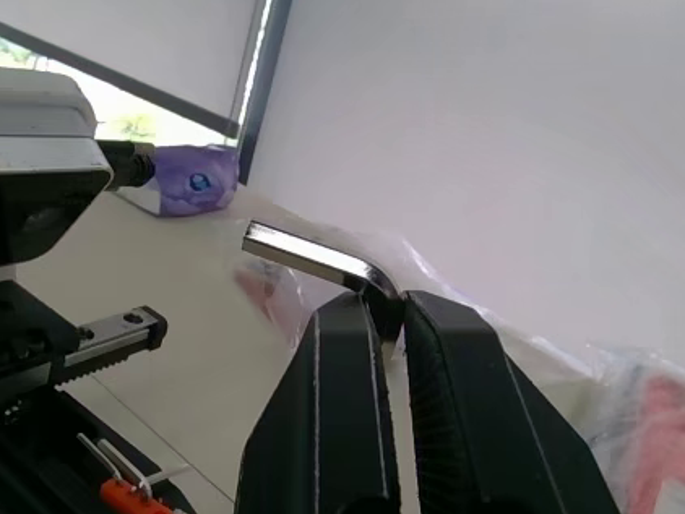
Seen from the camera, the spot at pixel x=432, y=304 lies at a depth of 3.6 inches.
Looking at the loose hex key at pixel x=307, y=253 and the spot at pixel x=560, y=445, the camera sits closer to the spot at pixel x=560, y=445.
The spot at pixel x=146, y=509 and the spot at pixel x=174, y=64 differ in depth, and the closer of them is the spot at pixel x=146, y=509.
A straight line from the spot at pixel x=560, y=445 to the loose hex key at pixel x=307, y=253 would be 2.0 inches long.
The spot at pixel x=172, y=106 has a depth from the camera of 37.9 inches.
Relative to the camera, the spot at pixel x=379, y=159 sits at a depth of 33.0 inches.
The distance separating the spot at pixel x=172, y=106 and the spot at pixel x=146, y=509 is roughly 35.7 inches.
